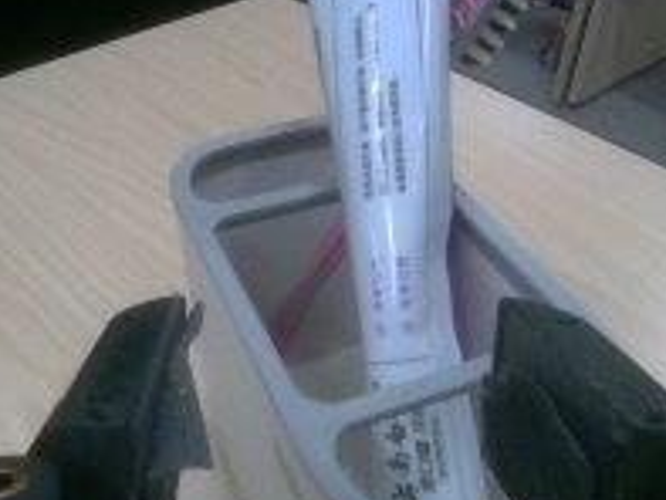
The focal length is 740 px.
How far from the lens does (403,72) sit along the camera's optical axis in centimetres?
19.5

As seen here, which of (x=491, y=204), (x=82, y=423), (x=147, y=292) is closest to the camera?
(x=82, y=423)

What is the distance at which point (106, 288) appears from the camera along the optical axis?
0.340 m

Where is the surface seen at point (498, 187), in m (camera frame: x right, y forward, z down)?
(0.090, 0.419, -0.034)

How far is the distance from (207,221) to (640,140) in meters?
1.633

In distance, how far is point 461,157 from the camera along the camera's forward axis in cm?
44.0

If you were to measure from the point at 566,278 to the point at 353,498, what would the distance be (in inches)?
9.85

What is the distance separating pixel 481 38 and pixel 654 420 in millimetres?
164

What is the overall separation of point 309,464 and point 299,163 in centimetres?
12.2

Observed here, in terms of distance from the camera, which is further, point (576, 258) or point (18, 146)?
point (18, 146)

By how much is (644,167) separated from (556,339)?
38.8 centimetres

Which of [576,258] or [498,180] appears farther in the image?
[498,180]

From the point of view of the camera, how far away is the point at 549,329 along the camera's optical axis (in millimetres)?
91

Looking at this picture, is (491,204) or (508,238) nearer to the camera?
(508,238)

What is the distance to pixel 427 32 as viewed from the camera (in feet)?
0.646

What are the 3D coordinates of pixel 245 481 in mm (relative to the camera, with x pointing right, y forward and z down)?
(-30, 240, 78)

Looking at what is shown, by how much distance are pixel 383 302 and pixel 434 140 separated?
0.144 feet

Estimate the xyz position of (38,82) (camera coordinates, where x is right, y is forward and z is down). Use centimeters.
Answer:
(-20.1, 49.5, -11.4)

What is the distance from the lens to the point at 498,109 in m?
0.485

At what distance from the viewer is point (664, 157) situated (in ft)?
5.302

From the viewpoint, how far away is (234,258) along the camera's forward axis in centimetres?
21.5

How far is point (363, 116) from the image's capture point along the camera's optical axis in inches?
7.77

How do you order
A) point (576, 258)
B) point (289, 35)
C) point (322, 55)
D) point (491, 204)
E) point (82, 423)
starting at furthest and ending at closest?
point (289, 35)
point (491, 204)
point (576, 258)
point (322, 55)
point (82, 423)
